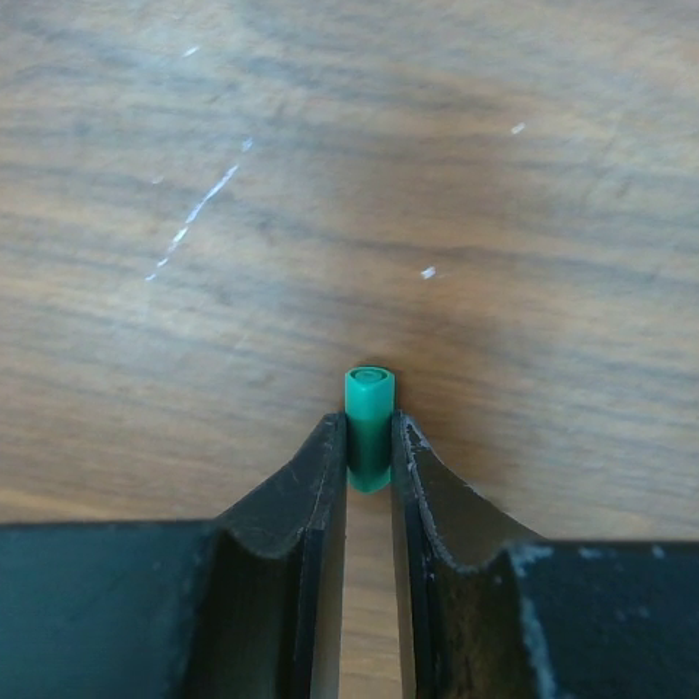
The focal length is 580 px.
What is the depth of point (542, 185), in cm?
12.8
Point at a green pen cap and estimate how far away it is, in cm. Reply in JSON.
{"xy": [367, 386], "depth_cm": 13.5}
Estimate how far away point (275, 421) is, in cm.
15.6
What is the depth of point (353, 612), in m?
0.173
